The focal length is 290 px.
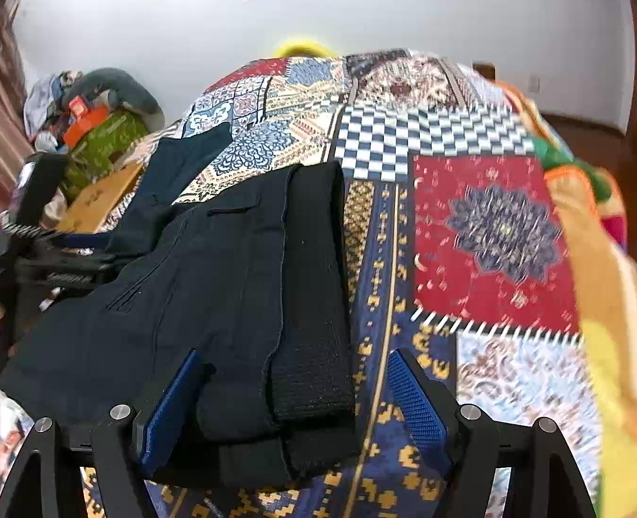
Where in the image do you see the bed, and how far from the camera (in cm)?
[492, 259], 21.7 cm

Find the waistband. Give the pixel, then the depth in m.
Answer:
(312, 297), 0.134 m

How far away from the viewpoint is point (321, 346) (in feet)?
0.380

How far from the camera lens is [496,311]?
0.186 meters

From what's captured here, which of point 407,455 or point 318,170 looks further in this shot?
point 318,170

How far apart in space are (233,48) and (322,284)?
4.903ft

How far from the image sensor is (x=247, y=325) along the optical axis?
124 millimetres

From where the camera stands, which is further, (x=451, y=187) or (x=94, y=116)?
(x=94, y=116)

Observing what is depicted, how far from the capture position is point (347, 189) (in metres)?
0.294

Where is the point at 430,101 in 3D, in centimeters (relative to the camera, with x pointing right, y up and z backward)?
(16.3, 22.6, -35.5)

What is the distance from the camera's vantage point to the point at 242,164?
12.71 inches

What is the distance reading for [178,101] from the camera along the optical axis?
1330mm

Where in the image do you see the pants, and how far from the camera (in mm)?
[227, 297], 138 mm

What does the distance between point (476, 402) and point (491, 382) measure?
1.9 cm

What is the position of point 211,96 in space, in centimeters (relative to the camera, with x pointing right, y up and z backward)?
(-25.5, 41.0, -61.2)

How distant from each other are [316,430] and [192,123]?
2.280ft

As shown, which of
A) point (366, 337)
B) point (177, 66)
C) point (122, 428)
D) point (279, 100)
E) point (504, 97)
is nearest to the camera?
point (122, 428)

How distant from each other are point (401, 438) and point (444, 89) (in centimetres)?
44.7

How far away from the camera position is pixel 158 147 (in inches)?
20.60

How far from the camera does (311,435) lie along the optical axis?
104 millimetres
